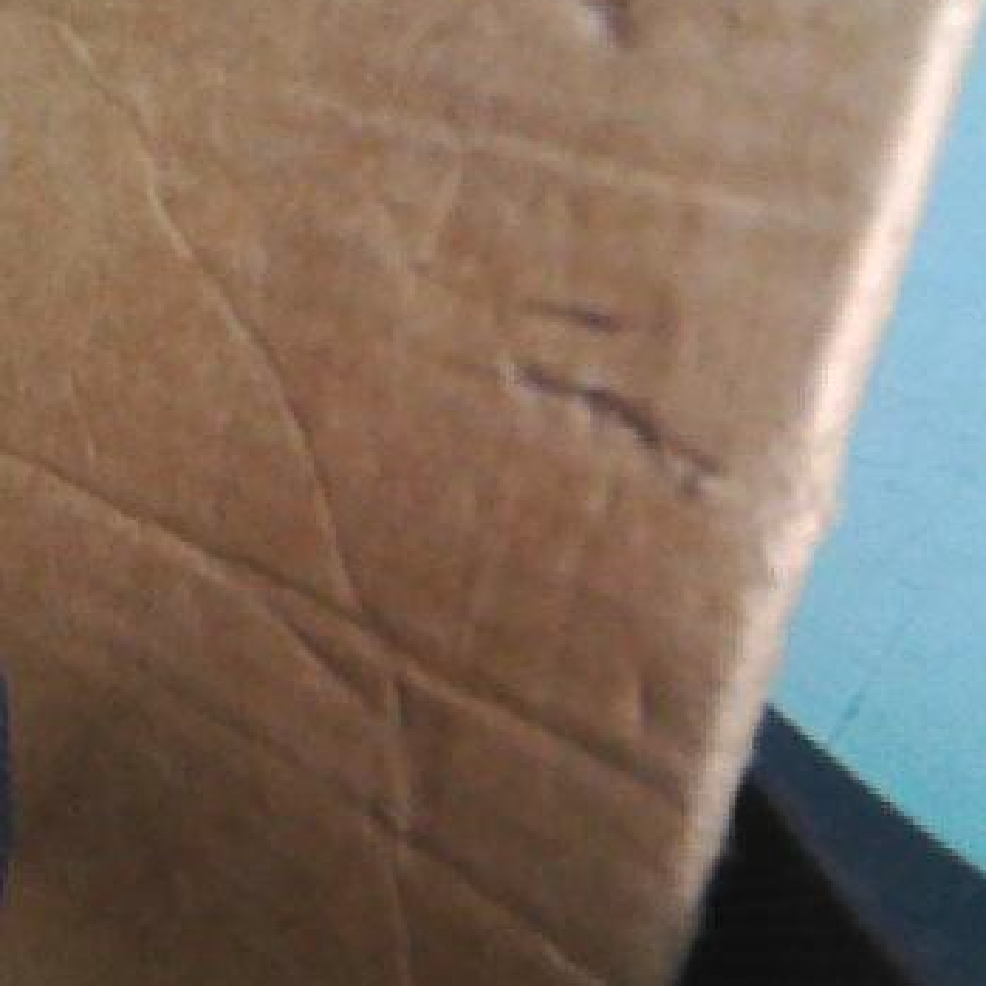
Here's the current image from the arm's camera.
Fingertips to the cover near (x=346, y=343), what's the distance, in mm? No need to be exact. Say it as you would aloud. Forty millimetres
